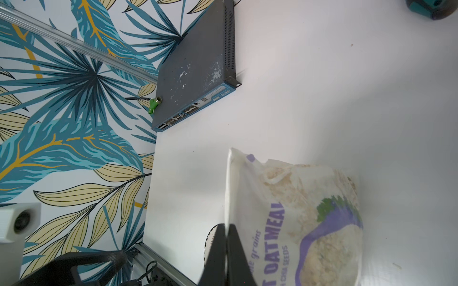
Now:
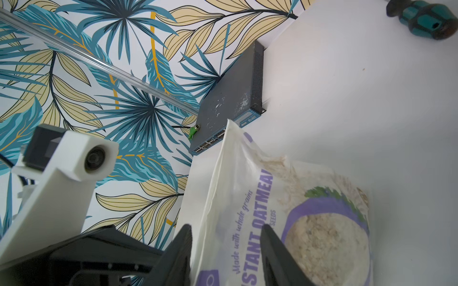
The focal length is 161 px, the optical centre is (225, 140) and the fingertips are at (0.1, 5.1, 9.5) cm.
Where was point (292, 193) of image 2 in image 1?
[305, 222]
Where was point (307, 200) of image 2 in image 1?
[319, 224]
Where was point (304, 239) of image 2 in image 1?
[318, 266]
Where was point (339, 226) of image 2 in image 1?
[346, 239]
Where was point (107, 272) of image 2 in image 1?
out of view
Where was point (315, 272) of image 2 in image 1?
out of view
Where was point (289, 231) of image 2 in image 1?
[304, 265]
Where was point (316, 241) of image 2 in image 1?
[328, 265]
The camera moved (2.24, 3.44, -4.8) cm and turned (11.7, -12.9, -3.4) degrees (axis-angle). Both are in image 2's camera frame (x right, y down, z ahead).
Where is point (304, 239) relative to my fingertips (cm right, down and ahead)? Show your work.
Same point in image 1: (318, 266)
Lens distortion: small
With the camera's turn undone = (318, 266) rotated by (-11.7, 12.9, 3.4) degrees = (396, 378)
Parallax in y = 378 - 239 = 139 px
Pixels from centre = 378 - 140 = 238 px
Depth = (focal length × move down - pixels from centre × move ahead) / parallax = (161 × 3.44 - 238 × (-4.8)) / 139 = (553.84 - (-1142.4)) / 139 = 1696.24 / 139 = 12.2 cm
Right of the camera ≈ 6.1 cm
Down from the camera ≈ 7.0 cm
Offset = (right, down, depth) - fingertips = (6.1, 7.0, 12.2) - (0.1, 5.1, 9.5) = (6.0, 1.9, 2.7) cm
Between the fingers? no
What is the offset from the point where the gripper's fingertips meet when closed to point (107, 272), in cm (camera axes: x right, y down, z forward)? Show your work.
Same point in image 1: out of view, so can't triangulate
Depth by eye ≈ 10.1 cm
Right of the camera ≈ -7.4 cm
Down from the camera ≈ 7.7 cm
Offset = (right, down, depth) - fingertips = (-7.4, 7.7, 10.1) - (0.1, 5.1, 9.5) = (-7.5, 2.6, 0.6) cm
Between the fingers? no
